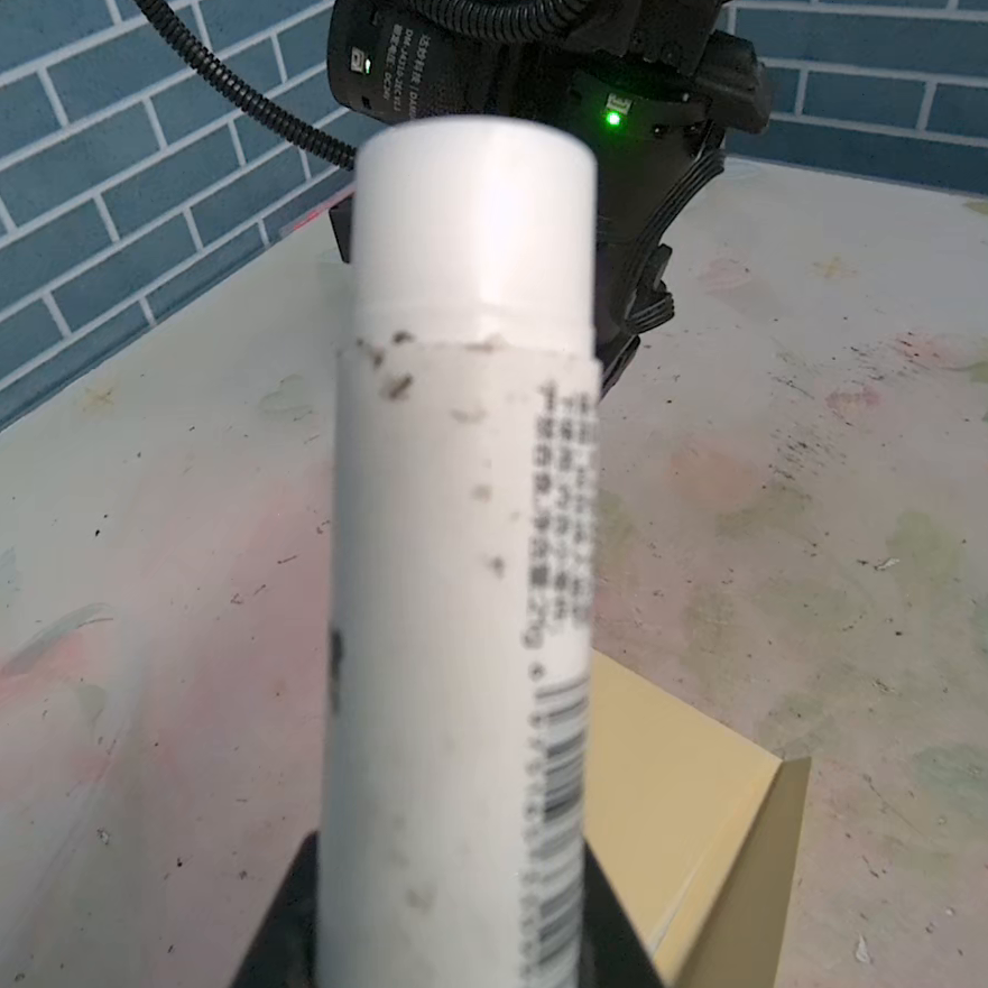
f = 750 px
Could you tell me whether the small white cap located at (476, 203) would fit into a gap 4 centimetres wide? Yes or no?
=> yes
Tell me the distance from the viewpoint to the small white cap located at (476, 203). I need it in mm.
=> 65 millimetres
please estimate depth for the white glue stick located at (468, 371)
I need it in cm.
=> 6.4 centimetres
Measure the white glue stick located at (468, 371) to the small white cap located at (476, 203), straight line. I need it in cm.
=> 1.4 centimetres
